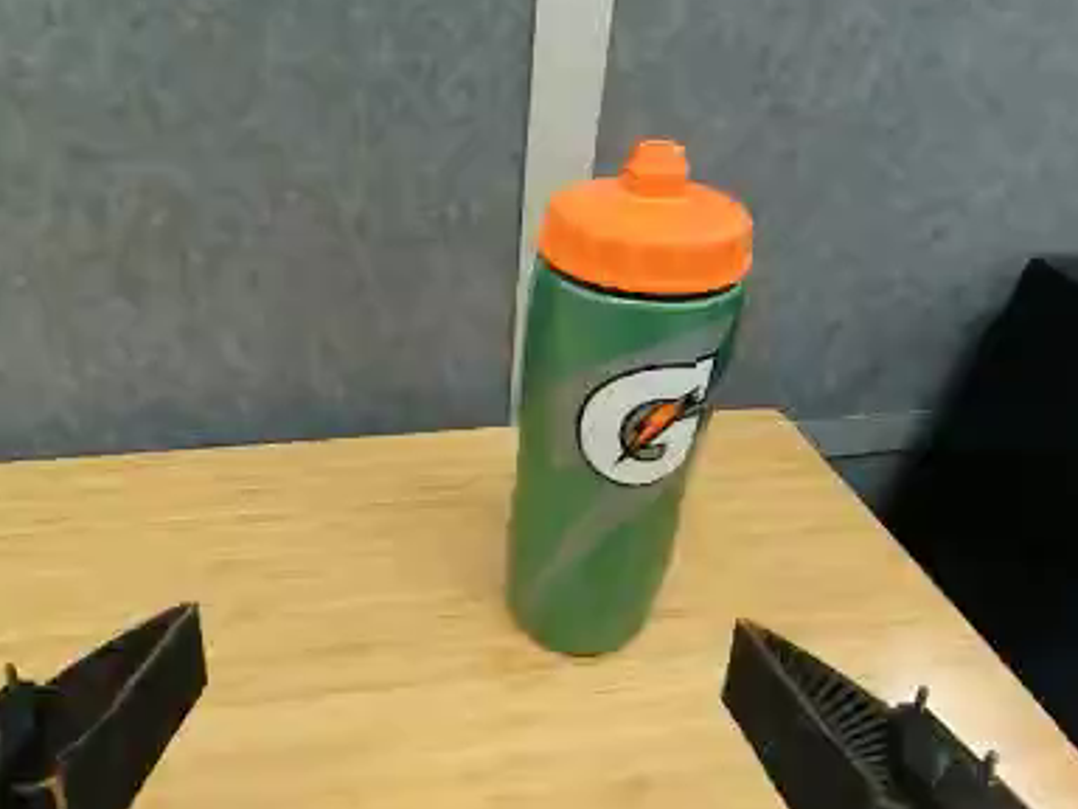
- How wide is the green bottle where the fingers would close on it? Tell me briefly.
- 67 millimetres or so.
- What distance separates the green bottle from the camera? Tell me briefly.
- Somewhere near 246 millimetres.
